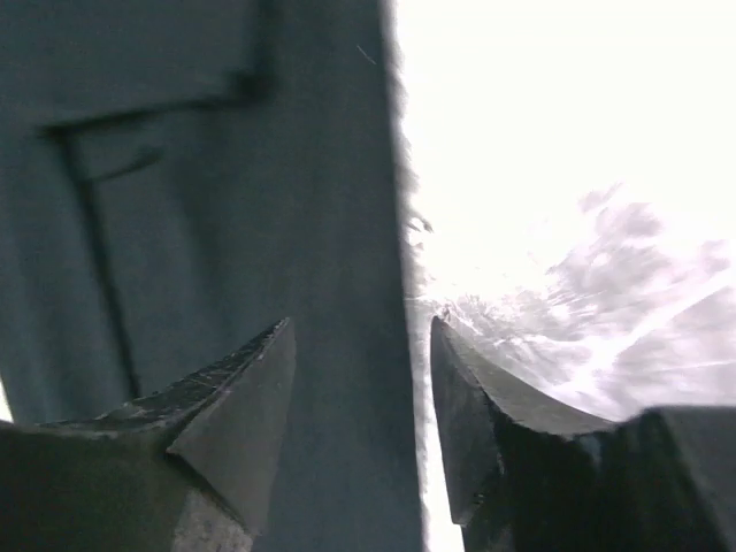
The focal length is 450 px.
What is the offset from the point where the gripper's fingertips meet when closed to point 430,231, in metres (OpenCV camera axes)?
(0.027, -0.036, 0.039)

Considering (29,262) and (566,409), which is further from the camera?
(29,262)

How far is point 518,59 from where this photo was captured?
0.162 meters

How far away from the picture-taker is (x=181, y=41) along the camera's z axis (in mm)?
192

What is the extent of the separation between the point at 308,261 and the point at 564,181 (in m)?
0.110

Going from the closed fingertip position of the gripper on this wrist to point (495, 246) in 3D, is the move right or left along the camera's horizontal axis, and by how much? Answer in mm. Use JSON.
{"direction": "right", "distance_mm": 53}

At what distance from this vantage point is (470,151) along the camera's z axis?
0.175m

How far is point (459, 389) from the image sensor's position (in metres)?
0.093

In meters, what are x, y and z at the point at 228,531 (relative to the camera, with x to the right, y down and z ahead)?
(-0.028, 0.049, 0.085)

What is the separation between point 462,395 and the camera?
0.090 meters

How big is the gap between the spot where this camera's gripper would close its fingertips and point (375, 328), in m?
0.054

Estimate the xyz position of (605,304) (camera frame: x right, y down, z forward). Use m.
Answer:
(0.089, 0.012, 0.175)

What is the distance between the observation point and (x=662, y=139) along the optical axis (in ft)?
0.508

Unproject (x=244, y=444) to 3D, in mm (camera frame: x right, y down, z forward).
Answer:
(-28, 36, 94)

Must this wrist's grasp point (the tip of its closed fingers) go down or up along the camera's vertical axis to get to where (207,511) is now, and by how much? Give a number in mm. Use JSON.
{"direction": "down", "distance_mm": 21}

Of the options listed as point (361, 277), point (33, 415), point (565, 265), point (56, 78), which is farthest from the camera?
point (33, 415)

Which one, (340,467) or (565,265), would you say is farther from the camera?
(340,467)

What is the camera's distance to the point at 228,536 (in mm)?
85

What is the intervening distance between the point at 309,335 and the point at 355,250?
4.9 cm

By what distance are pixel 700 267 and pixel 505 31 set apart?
11.0cm

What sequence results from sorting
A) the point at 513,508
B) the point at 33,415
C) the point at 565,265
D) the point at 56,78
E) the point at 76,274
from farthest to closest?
the point at 33,415
the point at 76,274
the point at 56,78
the point at 565,265
the point at 513,508

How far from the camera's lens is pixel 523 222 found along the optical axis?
17.6 cm

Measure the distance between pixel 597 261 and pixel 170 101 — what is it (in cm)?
19.3

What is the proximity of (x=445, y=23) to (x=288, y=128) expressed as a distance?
7.3 centimetres

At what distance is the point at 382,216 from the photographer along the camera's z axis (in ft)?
0.614

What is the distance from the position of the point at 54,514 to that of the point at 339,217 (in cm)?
15.6
